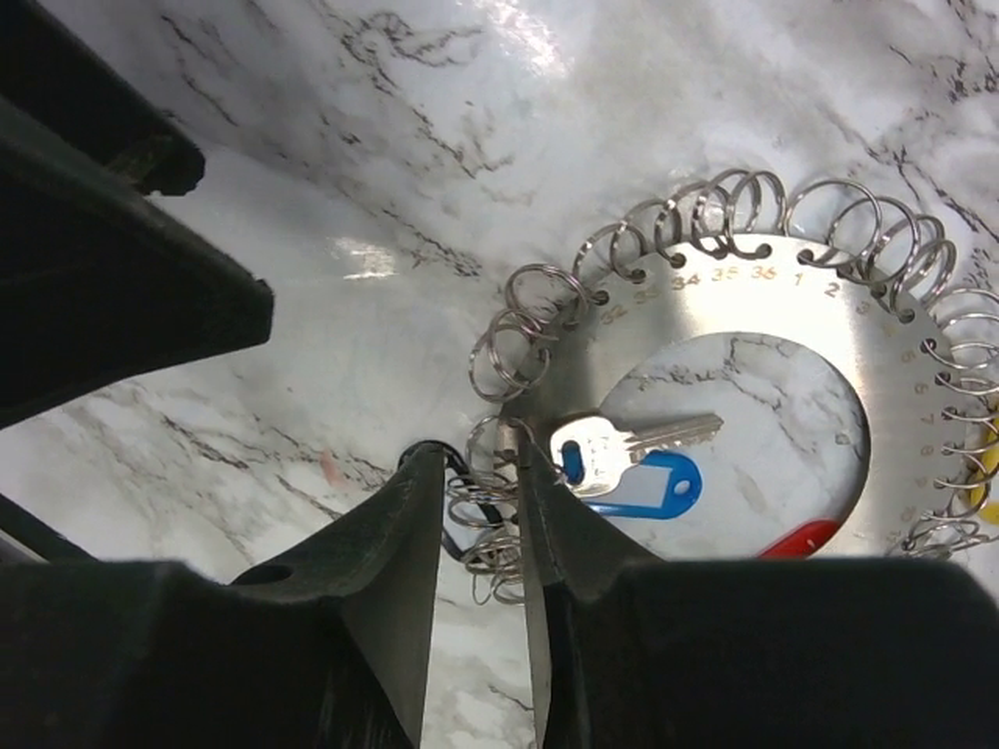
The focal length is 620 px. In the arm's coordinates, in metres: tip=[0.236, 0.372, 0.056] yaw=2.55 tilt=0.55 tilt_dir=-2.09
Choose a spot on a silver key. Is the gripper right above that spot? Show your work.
Silver key: pixel (609, 451)
Where the gripper would land: (489, 399)
Gap right in the image ≈ 0.036 m
Gap up in the image ≈ -0.016 m
Image right, in the arm's axes = (cos(yaw), sin(yaw)) = (cos(2.55), sin(2.55)) = (-0.830, 0.558)
Image up, in the arm's axes = (-sin(yaw), cos(yaw)) = (-0.558, -0.830)
Move = gap right × image right + gap up × image up = 0.036 × (-0.830, 0.558) + (-0.016) × (-0.558, -0.830) = (-0.021, 0.033) m
Target = tip + move = (0.236, 0.372) + (-0.021, 0.033) = (0.215, 0.405) m
Distance to move = √((-0.021)² + 0.033²) = 0.039 m
Lined up (within 0.02 m)? 0.039 ≥ 0.02, so no
